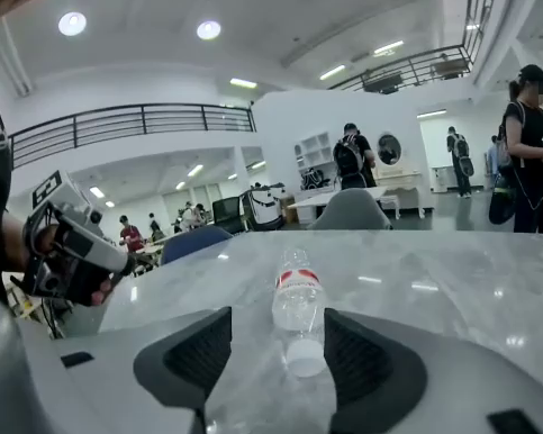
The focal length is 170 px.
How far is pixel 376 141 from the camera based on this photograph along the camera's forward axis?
9.046 ft

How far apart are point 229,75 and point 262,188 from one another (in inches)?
158.58

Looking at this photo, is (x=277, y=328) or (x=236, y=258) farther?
(x=236, y=258)

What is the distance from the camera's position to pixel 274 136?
4328 millimetres

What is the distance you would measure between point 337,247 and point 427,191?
10.522 feet

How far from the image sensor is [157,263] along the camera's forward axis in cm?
214.6

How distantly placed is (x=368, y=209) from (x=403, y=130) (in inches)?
109.38

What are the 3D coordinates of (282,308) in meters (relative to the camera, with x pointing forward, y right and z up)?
(0.176, 0.013, -0.103)

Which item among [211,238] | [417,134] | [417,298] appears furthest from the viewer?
[417,134]

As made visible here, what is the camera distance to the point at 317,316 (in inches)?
6.22

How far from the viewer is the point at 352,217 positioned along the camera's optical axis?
0.95m

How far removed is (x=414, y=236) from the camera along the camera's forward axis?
341 millimetres

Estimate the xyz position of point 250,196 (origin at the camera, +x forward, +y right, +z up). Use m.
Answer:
(3.782, -0.479, 0.467)

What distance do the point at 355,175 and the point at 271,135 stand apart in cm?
323.1

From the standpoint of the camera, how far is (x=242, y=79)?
4754 millimetres

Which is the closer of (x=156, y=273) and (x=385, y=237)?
(x=385, y=237)

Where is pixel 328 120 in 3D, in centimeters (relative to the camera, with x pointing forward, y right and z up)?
(323.3, 118.8, 202.8)

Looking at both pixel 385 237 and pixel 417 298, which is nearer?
pixel 417 298

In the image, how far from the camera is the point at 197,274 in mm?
444

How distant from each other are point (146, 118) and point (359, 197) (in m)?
4.39

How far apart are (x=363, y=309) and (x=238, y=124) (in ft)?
17.58

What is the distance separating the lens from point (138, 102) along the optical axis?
290.6 centimetres

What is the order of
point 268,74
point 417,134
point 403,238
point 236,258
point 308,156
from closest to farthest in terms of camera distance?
point 403,238
point 236,258
point 417,134
point 308,156
point 268,74
